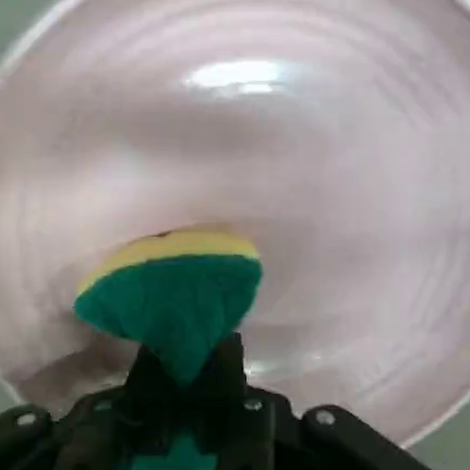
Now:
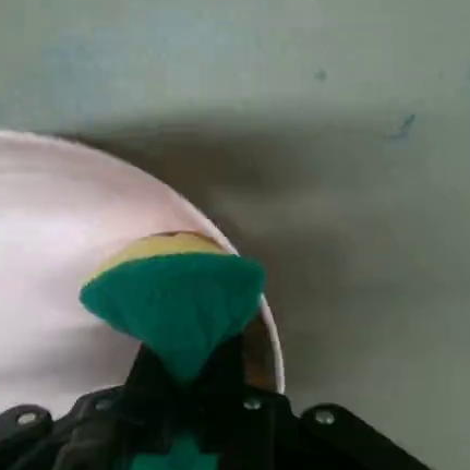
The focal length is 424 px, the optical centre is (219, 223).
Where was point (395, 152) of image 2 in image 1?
out of view
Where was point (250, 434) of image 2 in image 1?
on the gripper
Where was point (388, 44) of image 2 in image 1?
out of view
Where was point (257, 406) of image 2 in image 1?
on the gripper
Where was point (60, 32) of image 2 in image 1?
out of view
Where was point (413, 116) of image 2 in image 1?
out of view
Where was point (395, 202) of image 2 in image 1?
out of view
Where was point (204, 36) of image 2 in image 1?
out of view
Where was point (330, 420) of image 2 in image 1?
on the gripper
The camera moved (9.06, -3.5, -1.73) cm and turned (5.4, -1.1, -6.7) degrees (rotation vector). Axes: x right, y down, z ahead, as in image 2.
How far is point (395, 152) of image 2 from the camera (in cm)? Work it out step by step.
In image 1: out of view, so can't triangulate
Estimated depth: about 15.6 cm
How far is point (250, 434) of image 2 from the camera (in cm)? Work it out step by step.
In image 1: it moves with the camera, so can't triangulate
Estimated depth: about 8.9 cm
